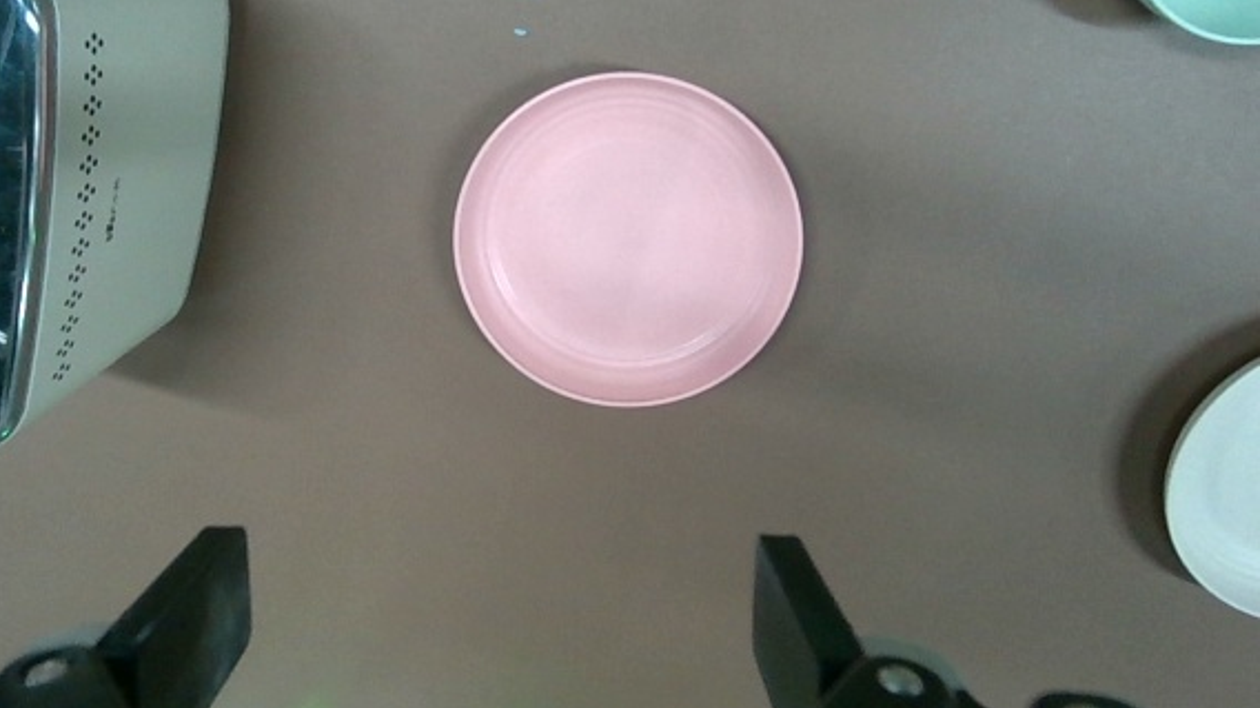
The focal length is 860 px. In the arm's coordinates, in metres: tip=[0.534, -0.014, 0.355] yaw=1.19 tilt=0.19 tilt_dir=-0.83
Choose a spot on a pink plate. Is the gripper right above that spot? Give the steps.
Pink plate: at (626, 234)
Going straight down, the gripper lands at: (588, 205)
Error right in the picture ≈ 0.023 m
Error up in the picture ≈ -0.017 m
Picture right, in the arm's axes = (cos(yaw), sin(yaw)) = (cos(1.19), sin(1.19)) = (0.372, 0.928)
Picture up, in the arm's axes = (-sin(yaw), cos(yaw)) = (-0.928, 0.372)
Move = error right × picture right + error up × picture up = 0.023 × (0.372, 0.928) + (-0.017) × (-0.928, 0.372) = (0.024, 0.015) m
Target = tip + move = (0.534, -0.014) + (0.024, 0.015) = (0.558, 0.001) m
Distance to move = √(0.024² + 0.015²) = 0.028 m
Lined up (within 0.02 m)? 0.028 ≥ 0.02, so no
